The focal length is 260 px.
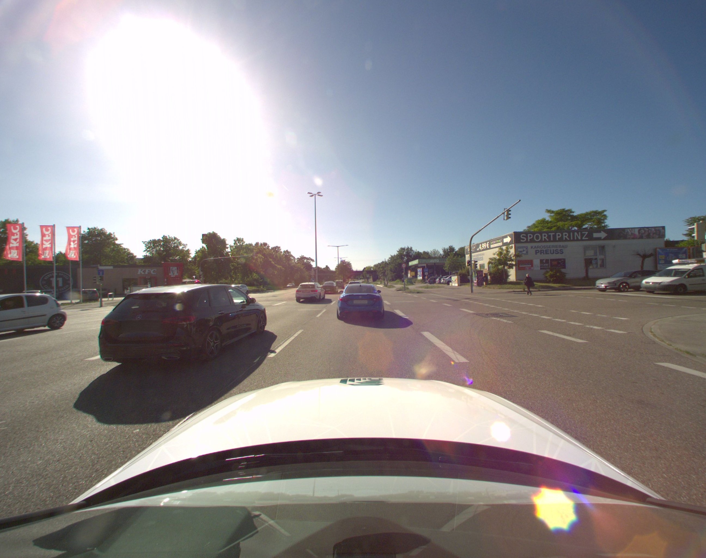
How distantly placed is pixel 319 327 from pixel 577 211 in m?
65.3

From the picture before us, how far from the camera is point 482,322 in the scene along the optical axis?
30.2 feet

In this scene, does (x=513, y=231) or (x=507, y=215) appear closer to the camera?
(x=507, y=215)

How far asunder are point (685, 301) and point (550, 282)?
17.5 metres

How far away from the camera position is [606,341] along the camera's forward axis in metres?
6.15

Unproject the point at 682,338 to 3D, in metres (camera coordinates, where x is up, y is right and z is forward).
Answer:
(-1.40, 7.54, 6.14)

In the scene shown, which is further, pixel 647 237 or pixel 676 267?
pixel 647 237

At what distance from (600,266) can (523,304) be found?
2744 cm

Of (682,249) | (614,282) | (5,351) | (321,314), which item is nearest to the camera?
(5,351)

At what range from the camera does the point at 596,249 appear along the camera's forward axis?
32390 mm

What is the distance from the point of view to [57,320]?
10.5 metres

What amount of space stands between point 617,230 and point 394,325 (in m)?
39.1

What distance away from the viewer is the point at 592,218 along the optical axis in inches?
1949

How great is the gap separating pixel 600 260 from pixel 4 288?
274 ft

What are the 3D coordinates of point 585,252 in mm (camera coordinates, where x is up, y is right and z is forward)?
(2975, 27822, 32302)

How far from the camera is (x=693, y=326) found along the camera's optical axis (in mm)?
7294

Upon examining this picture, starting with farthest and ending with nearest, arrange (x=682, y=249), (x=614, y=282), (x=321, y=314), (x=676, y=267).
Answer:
(x=682, y=249)
(x=614, y=282)
(x=676, y=267)
(x=321, y=314)

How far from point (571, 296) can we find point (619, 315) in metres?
8.42

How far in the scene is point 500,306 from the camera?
1384cm

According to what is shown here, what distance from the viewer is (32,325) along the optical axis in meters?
9.64

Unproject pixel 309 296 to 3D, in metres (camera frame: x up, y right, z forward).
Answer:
(-1.36, -3.47, 18.75)

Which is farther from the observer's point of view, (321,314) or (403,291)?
(403,291)

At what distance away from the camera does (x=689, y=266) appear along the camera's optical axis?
16.3 metres
